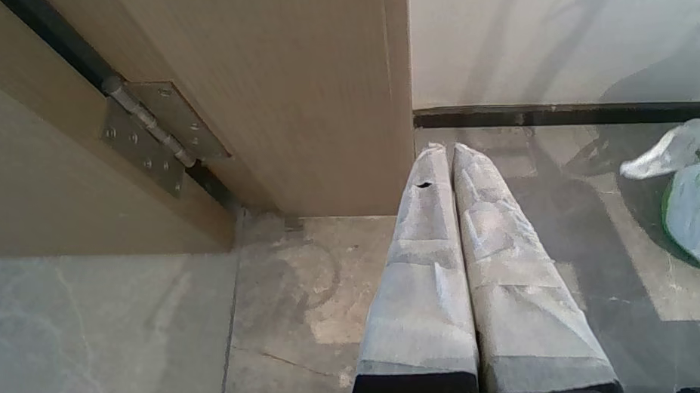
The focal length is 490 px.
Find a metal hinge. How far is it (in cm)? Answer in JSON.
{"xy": [158, 134], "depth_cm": 50.4}
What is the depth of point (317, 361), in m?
0.656
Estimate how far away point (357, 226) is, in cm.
73.1
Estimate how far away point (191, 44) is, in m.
0.367
